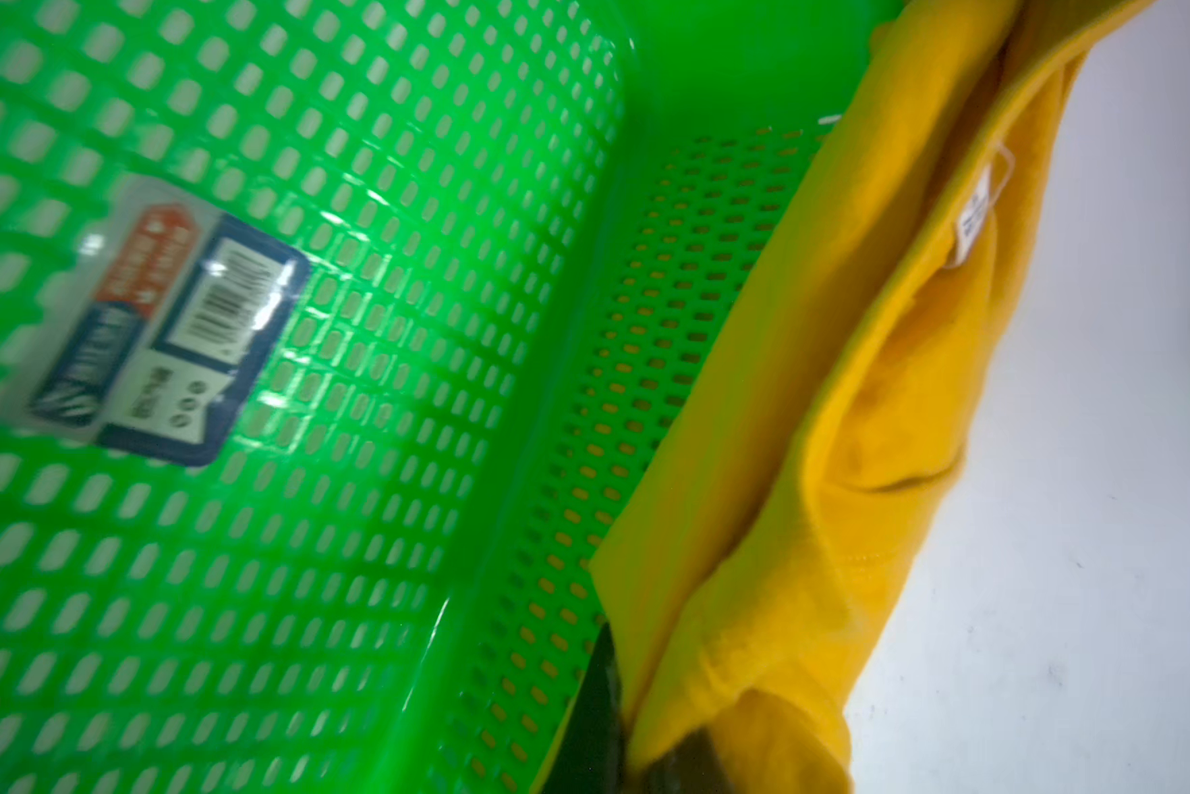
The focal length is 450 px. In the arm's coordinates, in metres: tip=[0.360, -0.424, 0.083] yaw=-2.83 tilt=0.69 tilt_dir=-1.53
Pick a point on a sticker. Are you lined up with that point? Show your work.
Sticker: pixel (160, 319)
Where the gripper would land if lowered straight down: (600, 574)
Error right in the image ~ -0.110 m
Error up in the image ~ 0.066 m
Image right, in the arm's axes = (cos(yaw), sin(yaw)) = (cos(-2.83), sin(-2.83)) = (-0.952, -0.307)
Image up, in the arm's axes = (-sin(yaw), cos(yaw)) = (0.307, -0.952)
Move = error right * image right + error up * image up = -0.110 * (-0.952, -0.307) + 0.066 * (0.307, -0.952) = (0.125, -0.029) m
Goal = tip + move = (0.360, -0.424) + (0.125, -0.029) = (0.485, -0.453) m
Length of the move = sqrt(0.125**2 + (-0.029)**2) = 0.128 m
Lined up (within 0.02 m)? 0.128 >= 0.02, so no
